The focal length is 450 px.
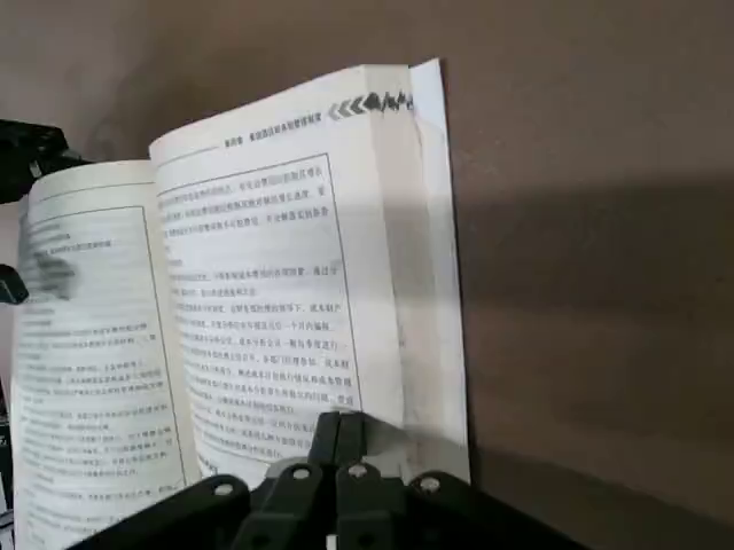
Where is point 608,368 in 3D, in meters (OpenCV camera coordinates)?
(0.056, 0.022, 0.104)

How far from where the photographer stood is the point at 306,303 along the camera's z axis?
153 millimetres

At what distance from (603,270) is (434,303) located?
1.86 inches

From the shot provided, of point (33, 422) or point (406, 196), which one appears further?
point (33, 422)

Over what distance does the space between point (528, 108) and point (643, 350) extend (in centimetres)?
6.2

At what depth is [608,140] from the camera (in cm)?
9.7

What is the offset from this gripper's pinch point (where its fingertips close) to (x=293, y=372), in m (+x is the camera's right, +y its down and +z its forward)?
(-0.019, -0.020, 0.006)

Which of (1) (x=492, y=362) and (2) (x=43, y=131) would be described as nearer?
(1) (x=492, y=362)

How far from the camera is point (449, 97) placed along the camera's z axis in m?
0.122

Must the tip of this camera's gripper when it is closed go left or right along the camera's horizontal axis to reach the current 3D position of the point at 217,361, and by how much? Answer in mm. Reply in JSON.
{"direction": "left", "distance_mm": 55}

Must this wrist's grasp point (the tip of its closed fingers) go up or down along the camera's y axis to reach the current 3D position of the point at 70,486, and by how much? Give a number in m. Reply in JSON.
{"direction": "down", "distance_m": 0.058}

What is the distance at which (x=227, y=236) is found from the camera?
17.0 cm

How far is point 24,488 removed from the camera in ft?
0.832

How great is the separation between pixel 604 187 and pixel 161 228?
19.9 cm

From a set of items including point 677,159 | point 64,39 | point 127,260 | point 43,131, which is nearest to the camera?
point 677,159

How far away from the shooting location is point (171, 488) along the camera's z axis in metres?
0.231

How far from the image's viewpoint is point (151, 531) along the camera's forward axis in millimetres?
88

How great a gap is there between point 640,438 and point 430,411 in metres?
0.057

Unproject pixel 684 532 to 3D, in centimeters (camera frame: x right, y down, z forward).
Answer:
(7.0, 5.7, 9.8)

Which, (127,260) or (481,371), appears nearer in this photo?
(481,371)

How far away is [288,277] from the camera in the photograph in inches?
6.13

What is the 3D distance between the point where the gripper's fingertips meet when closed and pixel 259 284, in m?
0.061

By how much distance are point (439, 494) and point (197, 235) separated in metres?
0.137

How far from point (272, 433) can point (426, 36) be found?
0.504 ft

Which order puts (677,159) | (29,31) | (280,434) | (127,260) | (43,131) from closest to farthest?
(677,159)
(280,434)
(127,260)
(43,131)
(29,31)

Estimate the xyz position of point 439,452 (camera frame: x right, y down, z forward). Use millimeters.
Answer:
(23, 55, 140)

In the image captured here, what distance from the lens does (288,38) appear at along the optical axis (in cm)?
16.5
